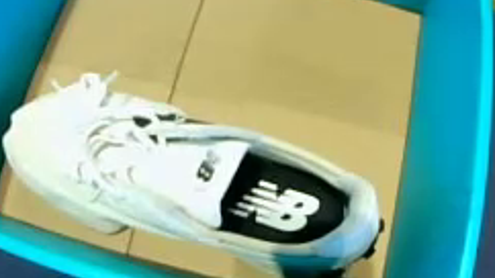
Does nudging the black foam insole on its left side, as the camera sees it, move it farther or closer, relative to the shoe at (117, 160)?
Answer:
farther
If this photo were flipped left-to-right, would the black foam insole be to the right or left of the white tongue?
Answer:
left
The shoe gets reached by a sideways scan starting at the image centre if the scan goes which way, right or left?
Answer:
left
